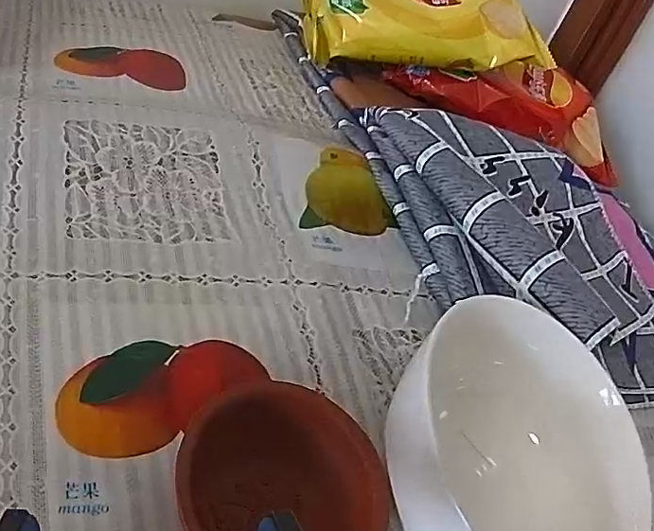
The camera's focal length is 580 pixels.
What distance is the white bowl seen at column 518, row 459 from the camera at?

The depth of the white bowl seen at column 518, row 459 is 23.3 centimeters.

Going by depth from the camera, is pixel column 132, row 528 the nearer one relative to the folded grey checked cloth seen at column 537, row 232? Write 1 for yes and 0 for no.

1

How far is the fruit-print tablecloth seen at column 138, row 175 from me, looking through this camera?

Looking through the camera, the fruit-print tablecloth seen at column 138, row 175 is about 26.9 centimeters away.

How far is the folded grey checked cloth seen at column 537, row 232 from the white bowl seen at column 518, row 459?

The direct distance between the folded grey checked cloth seen at column 537, row 232 and the white bowl seen at column 518, row 459 works out to 10.7 centimeters.

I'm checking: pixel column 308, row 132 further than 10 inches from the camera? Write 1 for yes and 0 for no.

1

